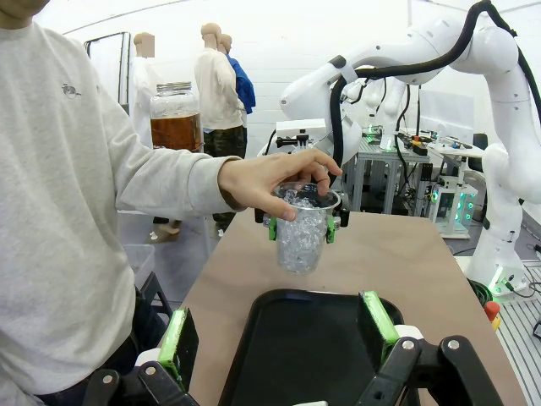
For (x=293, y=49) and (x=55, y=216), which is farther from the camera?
(x=293, y=49)

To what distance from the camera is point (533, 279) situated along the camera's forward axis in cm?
73.8

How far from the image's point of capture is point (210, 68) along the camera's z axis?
6.592 feet

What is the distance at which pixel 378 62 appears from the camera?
0.477 metres

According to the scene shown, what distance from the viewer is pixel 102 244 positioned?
1.402 ft

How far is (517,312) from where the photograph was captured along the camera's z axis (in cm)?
63.3

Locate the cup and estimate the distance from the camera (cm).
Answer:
(302, 242), 37.6 cm

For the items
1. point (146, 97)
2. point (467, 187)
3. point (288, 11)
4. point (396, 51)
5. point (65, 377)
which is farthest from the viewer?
point (288, 11)

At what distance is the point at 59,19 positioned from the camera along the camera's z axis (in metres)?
3.023

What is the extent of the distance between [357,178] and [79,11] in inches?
178.95

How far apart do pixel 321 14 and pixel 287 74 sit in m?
0.953

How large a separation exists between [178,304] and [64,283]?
4.929 feet

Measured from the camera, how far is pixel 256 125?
160.53 inches

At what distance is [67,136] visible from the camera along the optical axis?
0.345m

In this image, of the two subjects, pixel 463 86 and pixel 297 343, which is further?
pixel 463 86

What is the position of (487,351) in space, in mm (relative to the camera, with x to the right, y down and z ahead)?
(369, 232, 412)

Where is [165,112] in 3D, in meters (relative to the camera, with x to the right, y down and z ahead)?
(-0.325, -0.311, 0.806)

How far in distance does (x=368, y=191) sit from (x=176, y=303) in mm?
2144
